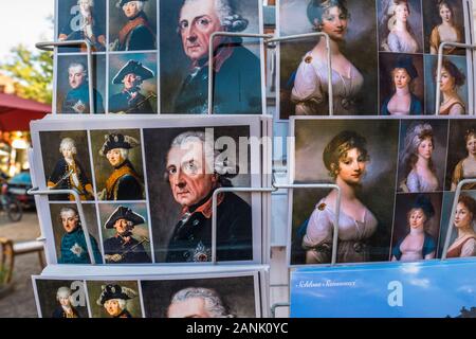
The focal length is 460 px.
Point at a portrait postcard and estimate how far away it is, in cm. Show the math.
Position in the image: (150, 188)
Opposite edges: (38, 185), (260, 194)
Size in pixels = sqrt((260 - 38)**2 + (194 - 185)**2) = 222 px
Physical size ~ 14.3 cm
Distance from the camera = focal length * physical size / size in pixels = 460 * 14.3 / 222 = 29.6 cm
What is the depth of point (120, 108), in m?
0.305
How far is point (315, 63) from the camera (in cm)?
30.5
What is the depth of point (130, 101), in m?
0.304
